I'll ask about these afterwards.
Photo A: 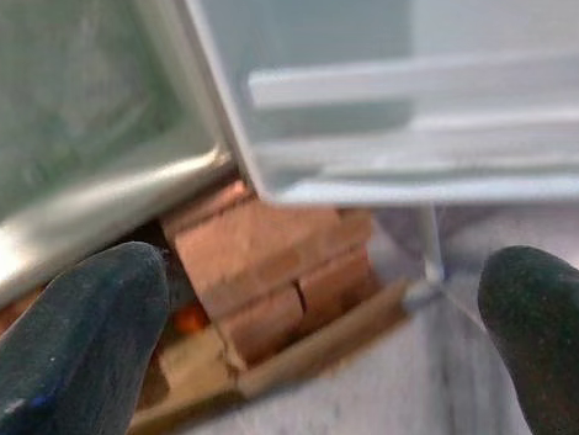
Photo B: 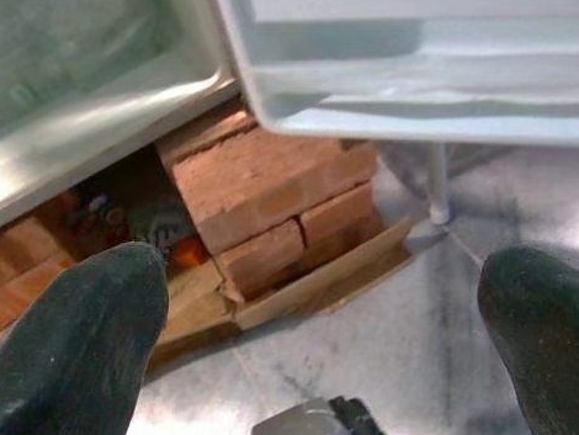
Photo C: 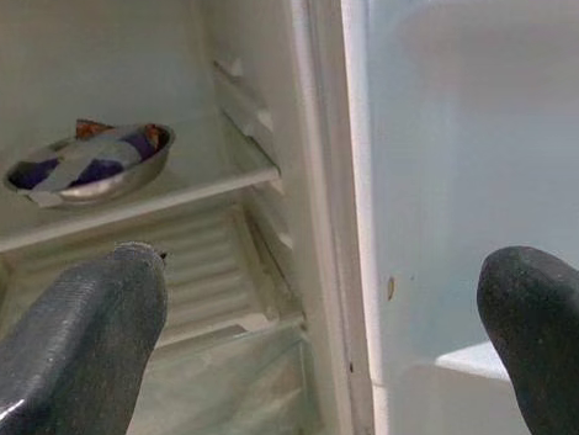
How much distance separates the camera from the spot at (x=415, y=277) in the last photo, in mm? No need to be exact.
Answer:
301 millimetres
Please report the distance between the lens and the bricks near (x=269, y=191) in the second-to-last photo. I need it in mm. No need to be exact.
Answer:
526 millimetres
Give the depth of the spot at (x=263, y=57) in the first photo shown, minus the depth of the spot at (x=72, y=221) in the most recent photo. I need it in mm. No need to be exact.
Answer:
-66 millimetres
